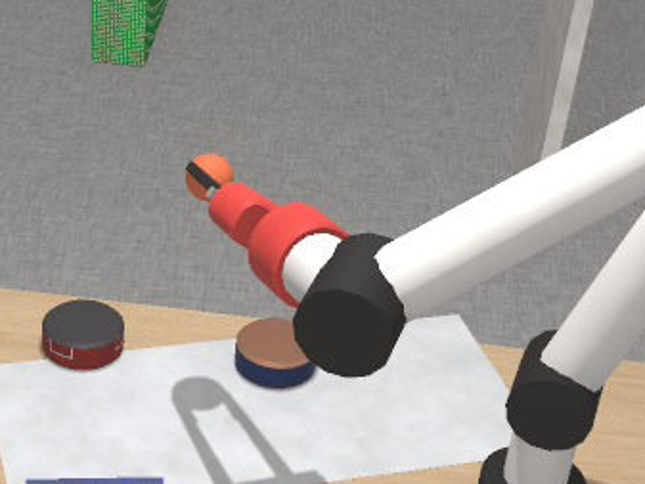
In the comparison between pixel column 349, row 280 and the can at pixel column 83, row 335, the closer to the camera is pixel column 349, row 280.
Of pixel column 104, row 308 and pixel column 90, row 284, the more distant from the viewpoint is pixel column 90, row 284.
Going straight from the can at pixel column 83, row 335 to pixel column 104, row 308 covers 5 centimetres.
